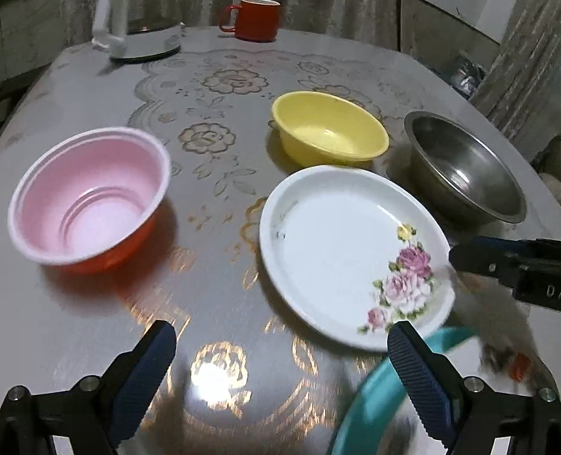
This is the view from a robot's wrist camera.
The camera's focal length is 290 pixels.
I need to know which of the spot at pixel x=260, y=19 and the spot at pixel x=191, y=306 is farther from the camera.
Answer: The spot at pixel x=260, y=19
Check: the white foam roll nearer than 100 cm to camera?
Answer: This image doesn't seem to have a white foam roll in it.
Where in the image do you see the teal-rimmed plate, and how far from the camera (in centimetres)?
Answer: x=359, y=430, 12.8 cm
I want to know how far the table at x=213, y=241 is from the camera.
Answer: About 20.1 cm
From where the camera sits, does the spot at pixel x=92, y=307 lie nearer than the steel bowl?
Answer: Yes
